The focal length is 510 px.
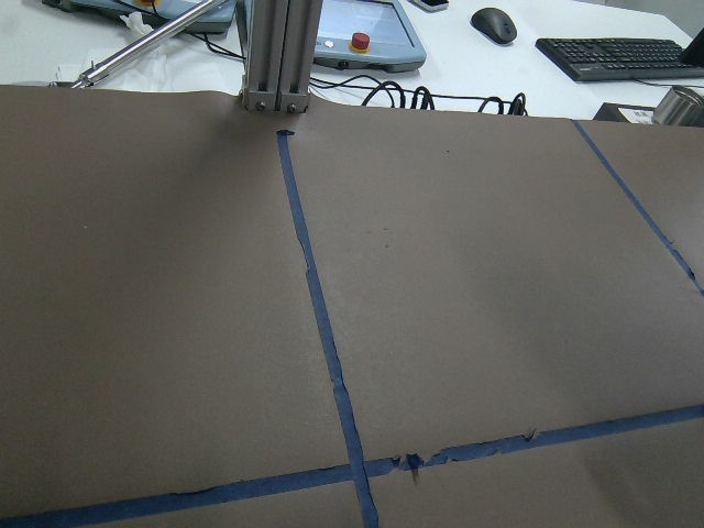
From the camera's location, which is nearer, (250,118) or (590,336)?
(590,336)

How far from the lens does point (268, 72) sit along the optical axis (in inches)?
19.63

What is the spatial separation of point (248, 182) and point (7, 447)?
0.273 metres

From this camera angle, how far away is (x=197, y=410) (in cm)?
32.3

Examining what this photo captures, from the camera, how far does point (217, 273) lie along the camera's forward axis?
0.394 m

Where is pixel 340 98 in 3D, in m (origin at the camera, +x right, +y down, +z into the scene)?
(-0.018, -0.252, 0.764)

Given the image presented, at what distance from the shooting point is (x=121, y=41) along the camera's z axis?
2.441 feet

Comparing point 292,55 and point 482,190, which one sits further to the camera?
point 482,190

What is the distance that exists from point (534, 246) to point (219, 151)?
0.316 meters

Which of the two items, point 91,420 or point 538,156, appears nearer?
point 91,420

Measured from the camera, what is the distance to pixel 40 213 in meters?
0.394

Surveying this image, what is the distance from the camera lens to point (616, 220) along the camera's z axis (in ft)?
1.825

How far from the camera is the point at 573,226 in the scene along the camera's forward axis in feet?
1.750

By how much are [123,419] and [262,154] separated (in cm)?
27.9

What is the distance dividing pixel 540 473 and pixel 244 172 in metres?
0.347

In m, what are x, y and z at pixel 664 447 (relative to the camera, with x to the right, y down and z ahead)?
(0.235, 0.136, 0.383)

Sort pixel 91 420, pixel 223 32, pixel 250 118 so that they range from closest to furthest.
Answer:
pixel 91 420 → pixel 250 118 → pixel 223 32

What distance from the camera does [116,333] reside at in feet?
1.129

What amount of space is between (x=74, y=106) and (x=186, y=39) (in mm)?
360

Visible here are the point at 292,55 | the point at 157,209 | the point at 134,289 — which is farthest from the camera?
the point at 292,55

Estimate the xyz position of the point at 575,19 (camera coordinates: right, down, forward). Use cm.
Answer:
(53.1, -58.9, 121.3)

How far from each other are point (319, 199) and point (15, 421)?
0.286 m

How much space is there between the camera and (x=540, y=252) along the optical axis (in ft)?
1.623
